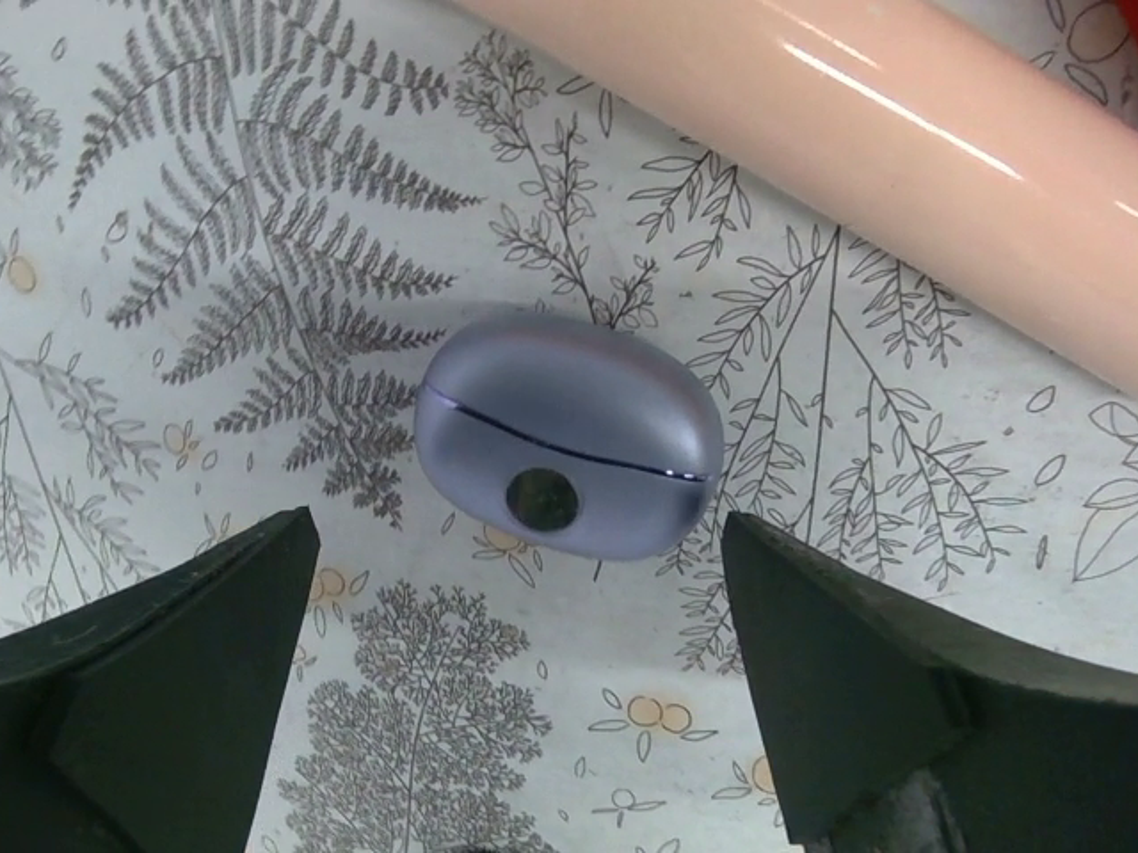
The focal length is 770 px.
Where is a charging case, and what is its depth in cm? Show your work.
Position in the image: (569, 434)
Edges: (418, 391), (717, 479)
Size in the image = √((717 - 418)² + (479 - 391)²) = 312 px
Actual size ≈ 6.2 cm
Distance = focal length × actual size / size in the image = 770 × 6.2 / 312 = 15.3 cm
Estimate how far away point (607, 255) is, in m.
0.159
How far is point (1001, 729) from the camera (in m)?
0.063
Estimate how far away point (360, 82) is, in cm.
15.8
